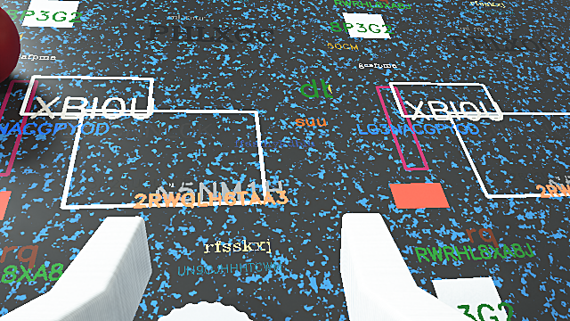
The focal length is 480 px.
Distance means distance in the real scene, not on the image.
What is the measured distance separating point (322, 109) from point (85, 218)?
160 millimetres

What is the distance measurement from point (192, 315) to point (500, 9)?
387mm

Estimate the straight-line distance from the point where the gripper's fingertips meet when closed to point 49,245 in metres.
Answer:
0.153

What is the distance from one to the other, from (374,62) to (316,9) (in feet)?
0.248

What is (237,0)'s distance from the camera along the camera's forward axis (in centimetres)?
39.0

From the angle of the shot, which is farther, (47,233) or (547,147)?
(547,147)

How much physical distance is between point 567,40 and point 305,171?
0.944 ft

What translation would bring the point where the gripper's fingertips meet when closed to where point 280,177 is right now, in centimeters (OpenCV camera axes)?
(0.7, -1.1, 15.6)

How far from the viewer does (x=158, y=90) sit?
31.2cm

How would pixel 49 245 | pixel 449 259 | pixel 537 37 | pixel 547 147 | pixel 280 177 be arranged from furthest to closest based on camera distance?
pixel 537 37, pixel 547 147, pixel 280 177, pixel 449 259, pixel 49 245

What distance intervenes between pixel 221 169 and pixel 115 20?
16.0 cm

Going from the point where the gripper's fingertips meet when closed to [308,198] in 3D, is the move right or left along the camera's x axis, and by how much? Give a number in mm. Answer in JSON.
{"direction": "right", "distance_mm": 24}

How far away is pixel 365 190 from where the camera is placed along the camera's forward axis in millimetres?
279

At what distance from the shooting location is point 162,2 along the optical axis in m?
0.376

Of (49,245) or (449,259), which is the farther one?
(449,259)

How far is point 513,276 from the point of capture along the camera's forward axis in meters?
0.254

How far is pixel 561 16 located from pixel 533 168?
212 mm

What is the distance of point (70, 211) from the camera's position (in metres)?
0.246

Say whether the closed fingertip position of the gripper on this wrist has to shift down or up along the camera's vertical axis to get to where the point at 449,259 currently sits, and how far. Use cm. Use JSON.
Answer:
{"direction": "down", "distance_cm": 3.1}

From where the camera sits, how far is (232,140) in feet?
0.957

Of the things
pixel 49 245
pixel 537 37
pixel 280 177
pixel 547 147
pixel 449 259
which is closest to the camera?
pixel 49 245

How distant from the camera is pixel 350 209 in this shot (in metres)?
0.269

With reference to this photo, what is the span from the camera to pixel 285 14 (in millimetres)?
386

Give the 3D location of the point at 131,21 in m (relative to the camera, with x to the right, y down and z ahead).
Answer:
(-0.114, -0.102, 0.355)

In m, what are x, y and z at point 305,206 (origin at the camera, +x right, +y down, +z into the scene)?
(0.012, 0.025, 0.267)

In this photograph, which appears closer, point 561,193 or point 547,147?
point 561,193

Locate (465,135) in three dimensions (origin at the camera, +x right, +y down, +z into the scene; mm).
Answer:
(120, -16, 320)
